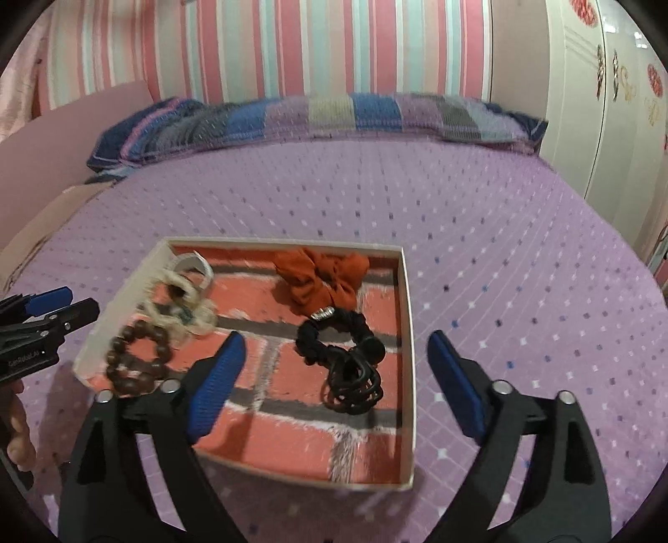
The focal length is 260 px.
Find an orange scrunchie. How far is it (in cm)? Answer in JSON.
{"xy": [318, 280], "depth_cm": 25.3}
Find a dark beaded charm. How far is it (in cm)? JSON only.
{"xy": [163, 351], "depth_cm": 20.4}
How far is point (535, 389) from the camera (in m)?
0.166
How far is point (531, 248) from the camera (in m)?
0.322
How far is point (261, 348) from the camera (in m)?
0.230
